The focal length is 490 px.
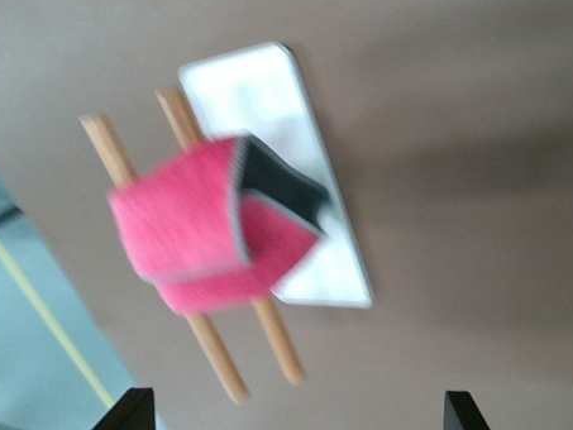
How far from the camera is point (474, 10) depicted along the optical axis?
283 millimetres

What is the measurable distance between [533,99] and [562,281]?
14.1cm

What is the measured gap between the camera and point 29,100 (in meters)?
0.541

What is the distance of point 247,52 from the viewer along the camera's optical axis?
37.6 cm

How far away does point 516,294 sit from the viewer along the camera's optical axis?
1.210 feet

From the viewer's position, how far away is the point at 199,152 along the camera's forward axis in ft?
0.991

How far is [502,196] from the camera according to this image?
1.098ft

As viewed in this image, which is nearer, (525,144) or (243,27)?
(525,144)

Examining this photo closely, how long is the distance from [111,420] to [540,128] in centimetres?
28.8

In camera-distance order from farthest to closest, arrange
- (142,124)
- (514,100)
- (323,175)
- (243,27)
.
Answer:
(142,124) > (323,175) > (243,27) > (514,100)

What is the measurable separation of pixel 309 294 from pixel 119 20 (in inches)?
11.65

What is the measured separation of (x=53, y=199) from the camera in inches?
24.44

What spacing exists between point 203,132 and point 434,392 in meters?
0.333

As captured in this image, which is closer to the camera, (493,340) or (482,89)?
(482,89)

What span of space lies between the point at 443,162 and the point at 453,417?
0.241m

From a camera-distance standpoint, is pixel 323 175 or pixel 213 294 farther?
pixel 323 175

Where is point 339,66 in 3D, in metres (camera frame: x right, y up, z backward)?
(0.038, 0.106, -0.346)

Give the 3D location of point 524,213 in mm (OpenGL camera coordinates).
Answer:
(168, 1, -332)

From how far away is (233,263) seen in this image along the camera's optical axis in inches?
12.57

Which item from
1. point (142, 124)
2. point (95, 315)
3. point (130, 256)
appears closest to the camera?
point (130, 256)

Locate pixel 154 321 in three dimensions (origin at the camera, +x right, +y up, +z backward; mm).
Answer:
(-172, -141, -666)

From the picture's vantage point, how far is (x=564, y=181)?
307mm

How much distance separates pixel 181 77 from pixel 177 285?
0.184 m
